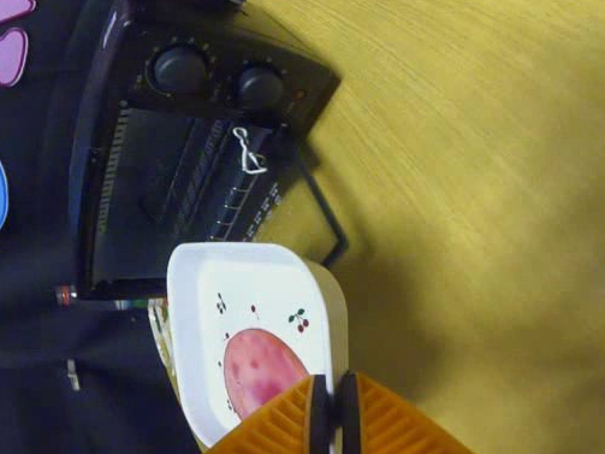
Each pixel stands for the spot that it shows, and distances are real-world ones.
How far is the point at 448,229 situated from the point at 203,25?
0.773ft

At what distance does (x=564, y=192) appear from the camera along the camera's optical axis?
0.613ft

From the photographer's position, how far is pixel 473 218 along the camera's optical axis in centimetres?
23.5

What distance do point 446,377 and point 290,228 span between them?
21.3 cm

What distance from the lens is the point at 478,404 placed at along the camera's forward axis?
229mm

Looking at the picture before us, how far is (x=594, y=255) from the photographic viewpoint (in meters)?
0.17

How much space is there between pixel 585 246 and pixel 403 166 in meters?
0.14

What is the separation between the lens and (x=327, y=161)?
341 millimetres

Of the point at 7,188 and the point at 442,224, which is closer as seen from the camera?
the point at 442,224

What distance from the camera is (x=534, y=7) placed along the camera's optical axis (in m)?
0.18

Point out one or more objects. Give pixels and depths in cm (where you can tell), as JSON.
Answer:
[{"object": "wooden table", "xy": [581, 169], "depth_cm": 17.7}, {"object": "white tray", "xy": [257, 301]}, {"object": "toaster oven", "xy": [185, 157]}]

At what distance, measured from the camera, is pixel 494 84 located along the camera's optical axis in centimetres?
21.5

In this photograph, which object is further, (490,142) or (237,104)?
(237,104)

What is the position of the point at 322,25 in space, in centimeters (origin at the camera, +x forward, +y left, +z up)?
(34.0, -1.6, 22.6)

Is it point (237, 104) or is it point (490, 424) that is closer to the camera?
point (490, 424)

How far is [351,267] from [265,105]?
0.539ft

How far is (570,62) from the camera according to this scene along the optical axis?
0.17m

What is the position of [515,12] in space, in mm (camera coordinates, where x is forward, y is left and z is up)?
(194, -136, 162)
